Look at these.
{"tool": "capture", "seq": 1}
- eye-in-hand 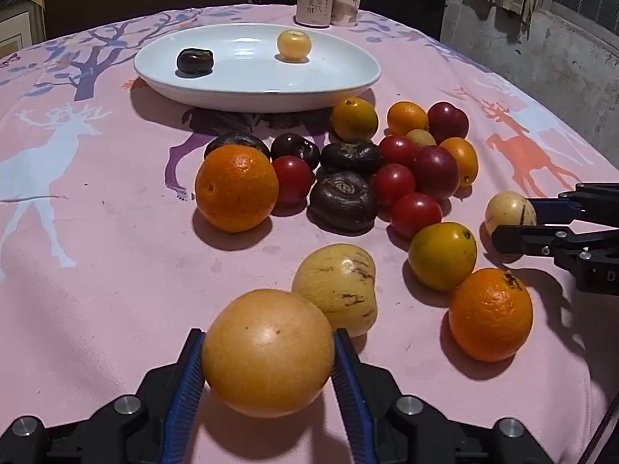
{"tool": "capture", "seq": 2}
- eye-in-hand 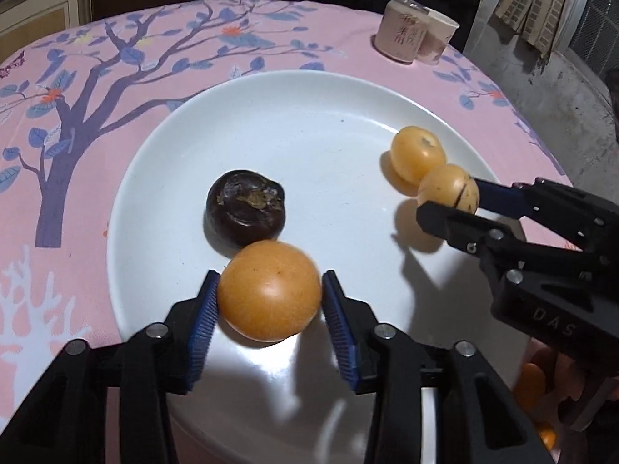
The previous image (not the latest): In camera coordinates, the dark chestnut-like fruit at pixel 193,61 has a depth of 12.7 inches.
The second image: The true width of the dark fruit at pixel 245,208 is 1.6 inches.
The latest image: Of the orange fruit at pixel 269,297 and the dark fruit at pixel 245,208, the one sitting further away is the dark fruit.
